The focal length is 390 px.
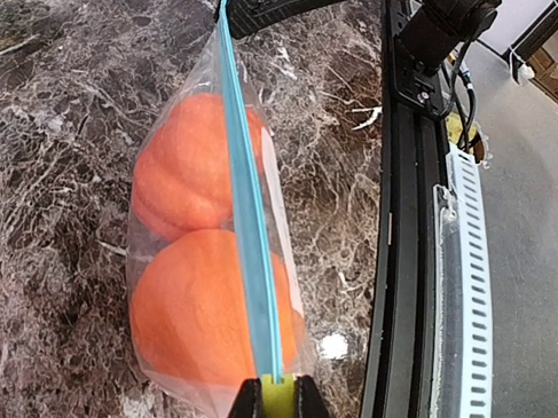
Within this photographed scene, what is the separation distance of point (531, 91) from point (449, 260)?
1.642 ft

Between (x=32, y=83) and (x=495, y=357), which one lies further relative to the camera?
(x=495, y=357)

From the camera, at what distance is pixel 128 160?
9.42 inches

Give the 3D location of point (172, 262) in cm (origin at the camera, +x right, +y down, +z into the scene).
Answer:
(-4.4, 2.3, 15.8)

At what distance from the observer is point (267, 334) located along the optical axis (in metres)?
0.097

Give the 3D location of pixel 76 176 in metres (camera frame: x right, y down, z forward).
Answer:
(-0.125, -0.018, 0.219)

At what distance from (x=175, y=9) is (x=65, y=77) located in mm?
133

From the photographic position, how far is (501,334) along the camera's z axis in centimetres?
29.4

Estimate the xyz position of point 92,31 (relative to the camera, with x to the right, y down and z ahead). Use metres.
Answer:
(-0.154, -0.144, 0.275)

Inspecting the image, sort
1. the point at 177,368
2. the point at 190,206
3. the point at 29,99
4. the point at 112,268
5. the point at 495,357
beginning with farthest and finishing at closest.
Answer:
the point at 495,357
the point at 29,99
the point at 112,268
the point at 190,206
the point at 177,368

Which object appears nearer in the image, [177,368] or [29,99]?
[177,368]

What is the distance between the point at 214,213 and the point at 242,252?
60 mm

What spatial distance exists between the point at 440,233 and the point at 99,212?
26.2cm

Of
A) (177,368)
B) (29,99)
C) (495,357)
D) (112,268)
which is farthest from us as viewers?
(495,357)

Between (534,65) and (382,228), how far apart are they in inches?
116.30

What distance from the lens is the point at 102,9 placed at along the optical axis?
11.44 inches

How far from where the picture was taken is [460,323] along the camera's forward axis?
28.0cm

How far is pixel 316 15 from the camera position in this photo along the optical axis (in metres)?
0.409

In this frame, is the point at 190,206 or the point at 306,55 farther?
the point at 306,55

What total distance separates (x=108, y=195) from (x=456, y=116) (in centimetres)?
38.5

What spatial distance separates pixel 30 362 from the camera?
16.4 cm

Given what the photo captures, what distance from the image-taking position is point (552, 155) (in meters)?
0.506

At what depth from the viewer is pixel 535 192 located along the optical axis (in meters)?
0.425
